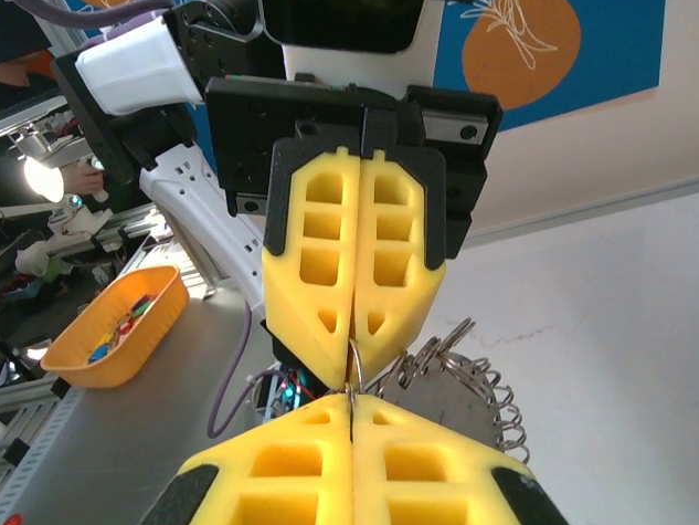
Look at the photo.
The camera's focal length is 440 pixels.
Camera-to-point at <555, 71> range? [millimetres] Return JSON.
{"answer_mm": 623}
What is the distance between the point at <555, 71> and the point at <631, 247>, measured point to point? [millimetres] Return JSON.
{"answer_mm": 271}
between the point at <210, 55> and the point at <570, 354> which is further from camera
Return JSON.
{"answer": "point at <570, 354>"}
